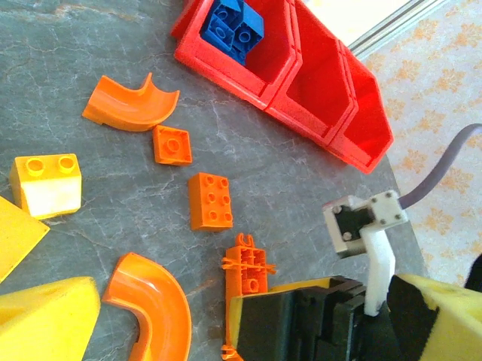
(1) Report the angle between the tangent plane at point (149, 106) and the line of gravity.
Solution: 80°
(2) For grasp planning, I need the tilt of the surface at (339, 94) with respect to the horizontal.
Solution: 90°
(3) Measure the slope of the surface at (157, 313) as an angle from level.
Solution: 5°
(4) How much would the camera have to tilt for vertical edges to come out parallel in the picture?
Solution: 42°
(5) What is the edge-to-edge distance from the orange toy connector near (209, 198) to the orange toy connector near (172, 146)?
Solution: 1.1 centimetres
